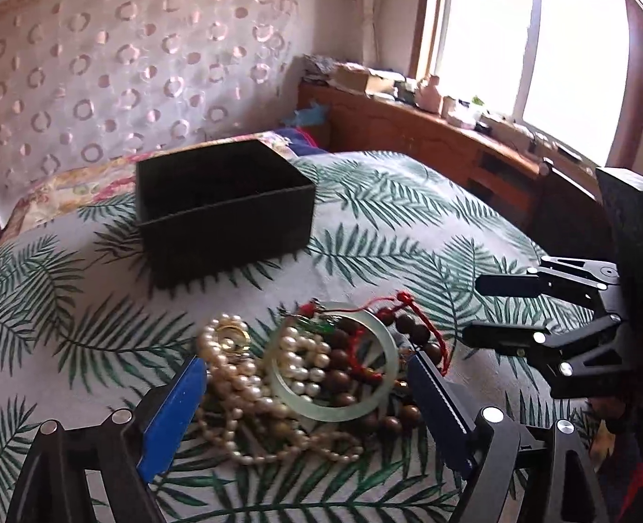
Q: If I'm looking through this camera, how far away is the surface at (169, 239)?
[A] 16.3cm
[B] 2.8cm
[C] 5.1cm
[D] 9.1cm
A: [A]
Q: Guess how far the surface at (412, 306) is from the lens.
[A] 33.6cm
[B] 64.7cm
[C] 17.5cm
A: [C]
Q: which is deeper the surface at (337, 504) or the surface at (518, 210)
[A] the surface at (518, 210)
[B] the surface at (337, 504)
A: [A]
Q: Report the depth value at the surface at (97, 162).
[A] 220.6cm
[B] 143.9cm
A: [B]
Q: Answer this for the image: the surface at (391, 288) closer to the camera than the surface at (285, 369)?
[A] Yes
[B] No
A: [B]
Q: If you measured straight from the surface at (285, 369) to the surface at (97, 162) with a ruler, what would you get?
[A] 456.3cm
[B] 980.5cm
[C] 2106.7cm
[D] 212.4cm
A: [D]
